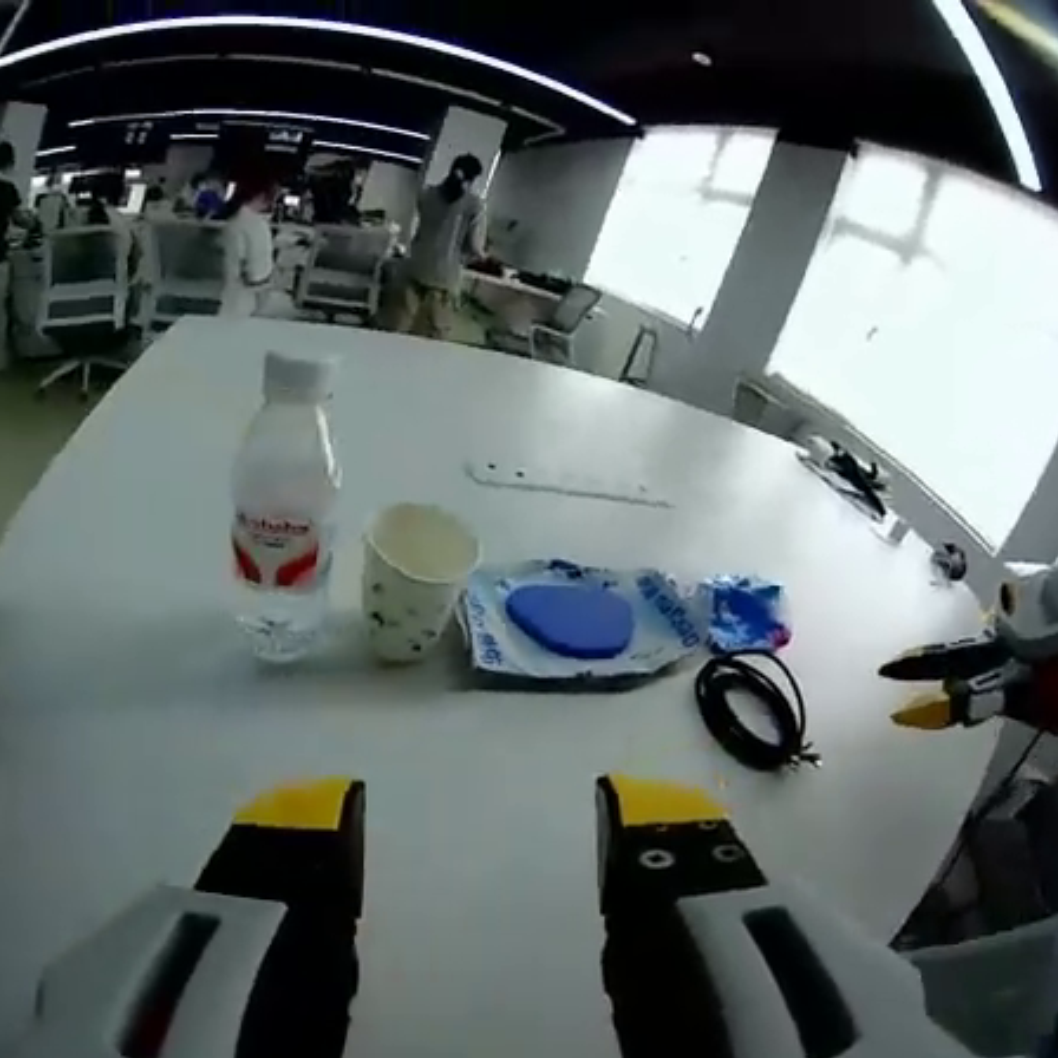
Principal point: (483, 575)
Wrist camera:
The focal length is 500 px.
How many cm is the paper cup from the camera along each axis? The axes are x forward, y left, z up; give signed x, y, z.
(25.0, 3.3, -0.8)
Determine the vector, in cm, from the camera's origin to the blue disc, with components along x forward, y left, z up.
(36.3, -6.7, -4.5)
